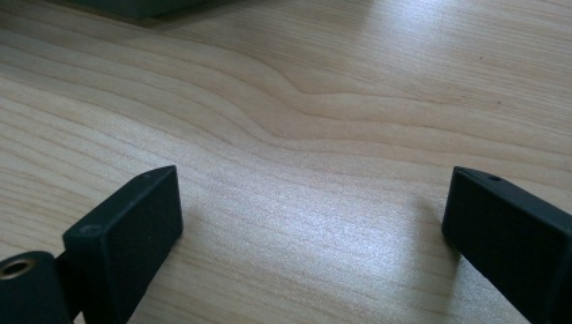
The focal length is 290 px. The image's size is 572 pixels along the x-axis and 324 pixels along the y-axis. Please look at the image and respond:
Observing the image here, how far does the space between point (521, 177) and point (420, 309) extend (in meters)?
0.069

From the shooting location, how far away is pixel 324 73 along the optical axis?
14.3 cm

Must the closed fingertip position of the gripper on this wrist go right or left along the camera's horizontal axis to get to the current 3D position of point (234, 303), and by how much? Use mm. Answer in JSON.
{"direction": "left", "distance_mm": 26}

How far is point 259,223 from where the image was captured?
0.109 m

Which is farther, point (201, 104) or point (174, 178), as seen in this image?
point (201, 104)

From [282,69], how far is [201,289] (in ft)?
0.341

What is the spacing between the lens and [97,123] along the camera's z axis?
0.133m

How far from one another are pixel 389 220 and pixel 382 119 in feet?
0.151

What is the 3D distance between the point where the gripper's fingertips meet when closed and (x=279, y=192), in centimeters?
1.2

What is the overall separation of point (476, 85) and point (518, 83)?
20 mm

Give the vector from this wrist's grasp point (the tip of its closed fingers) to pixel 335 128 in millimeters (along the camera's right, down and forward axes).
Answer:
(13, -21, 15)

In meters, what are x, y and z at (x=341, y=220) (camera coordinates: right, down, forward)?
(0.021, 0.021, 0.109)

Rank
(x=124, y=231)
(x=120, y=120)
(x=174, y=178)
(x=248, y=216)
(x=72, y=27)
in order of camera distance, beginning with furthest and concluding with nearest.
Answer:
(x=72, y=27) → (x=120, y=120) → (x=248, y=216) → (x=174, y=178) → (x=124, y=231)

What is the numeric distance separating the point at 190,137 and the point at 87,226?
71 millimetres

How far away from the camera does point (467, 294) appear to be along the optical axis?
0.314ft

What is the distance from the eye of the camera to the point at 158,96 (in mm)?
139

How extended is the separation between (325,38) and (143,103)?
0.320 ft

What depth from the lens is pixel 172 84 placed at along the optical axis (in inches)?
5.62

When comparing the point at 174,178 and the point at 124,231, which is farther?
the point at 174,178

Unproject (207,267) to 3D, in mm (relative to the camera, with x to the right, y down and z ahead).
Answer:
(-27, 36, 102)

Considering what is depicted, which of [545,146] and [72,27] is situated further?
[72,27]

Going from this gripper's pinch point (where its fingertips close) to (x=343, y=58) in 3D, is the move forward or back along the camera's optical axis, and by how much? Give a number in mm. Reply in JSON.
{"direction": "forward", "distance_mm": 36}

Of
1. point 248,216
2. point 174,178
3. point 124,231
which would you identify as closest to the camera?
point 124,231

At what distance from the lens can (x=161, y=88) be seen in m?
0.142

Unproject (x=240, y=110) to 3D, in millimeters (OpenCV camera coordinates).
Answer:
(-21, -24, 134)

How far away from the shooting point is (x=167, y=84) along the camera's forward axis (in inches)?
5.63

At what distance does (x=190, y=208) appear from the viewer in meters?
0.113
